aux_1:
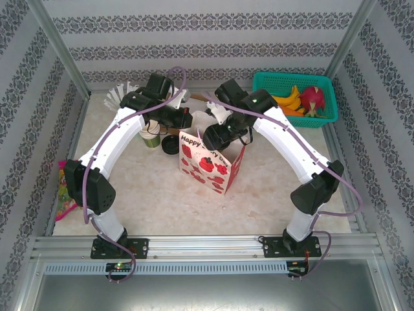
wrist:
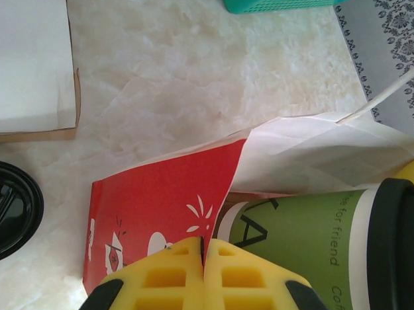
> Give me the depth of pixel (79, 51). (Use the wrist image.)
0.301m
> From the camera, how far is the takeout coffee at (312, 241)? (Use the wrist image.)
0.124m
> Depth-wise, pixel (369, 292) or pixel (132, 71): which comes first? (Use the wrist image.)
pixel (369, 292)
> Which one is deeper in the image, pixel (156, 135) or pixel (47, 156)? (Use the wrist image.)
pixel (156, 135)
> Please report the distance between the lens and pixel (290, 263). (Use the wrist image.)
0.129m
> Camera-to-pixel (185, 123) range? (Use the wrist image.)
0.360m
